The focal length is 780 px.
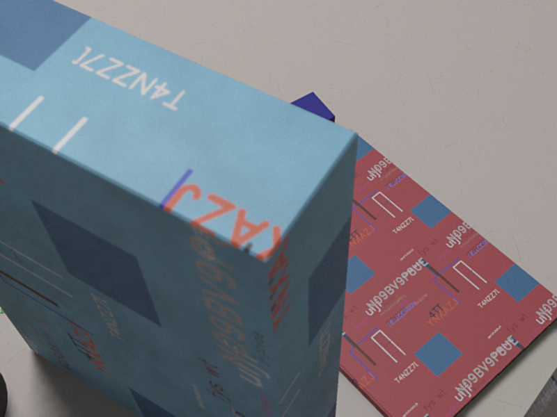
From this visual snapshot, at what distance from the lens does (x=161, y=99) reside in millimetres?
247

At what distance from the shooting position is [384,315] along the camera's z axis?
510 mm

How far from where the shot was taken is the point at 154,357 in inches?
13.99

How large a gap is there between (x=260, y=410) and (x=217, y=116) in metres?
0.141

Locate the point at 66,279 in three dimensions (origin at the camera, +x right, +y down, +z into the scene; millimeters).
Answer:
(-92, 31, 337)

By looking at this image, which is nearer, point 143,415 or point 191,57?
point 143,415

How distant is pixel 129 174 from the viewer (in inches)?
9.07

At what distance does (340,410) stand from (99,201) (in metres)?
0.287

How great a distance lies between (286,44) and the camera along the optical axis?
66.7cm

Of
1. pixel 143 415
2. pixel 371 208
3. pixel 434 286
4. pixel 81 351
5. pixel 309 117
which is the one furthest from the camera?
pixel 371 208

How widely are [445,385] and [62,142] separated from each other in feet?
1.065

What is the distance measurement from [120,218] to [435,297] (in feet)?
1.034

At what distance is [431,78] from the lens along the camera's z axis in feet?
2.098

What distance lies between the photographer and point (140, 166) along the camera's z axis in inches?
9.13

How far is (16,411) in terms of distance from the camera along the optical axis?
19.34 inches

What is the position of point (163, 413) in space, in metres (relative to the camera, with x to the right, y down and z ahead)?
(-0.064, 0.116, 0.437)

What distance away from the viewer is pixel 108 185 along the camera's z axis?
0.764ft

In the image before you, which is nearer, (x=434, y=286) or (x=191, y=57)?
(x=434, y=286)

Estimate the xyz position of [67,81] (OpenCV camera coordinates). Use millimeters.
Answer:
(-69, -41, 252)

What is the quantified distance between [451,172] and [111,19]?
331mm

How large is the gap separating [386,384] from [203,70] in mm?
292

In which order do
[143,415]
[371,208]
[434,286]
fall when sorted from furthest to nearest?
[371,208]
[434,286]
[143,415]

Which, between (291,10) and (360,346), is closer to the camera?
(360,346)
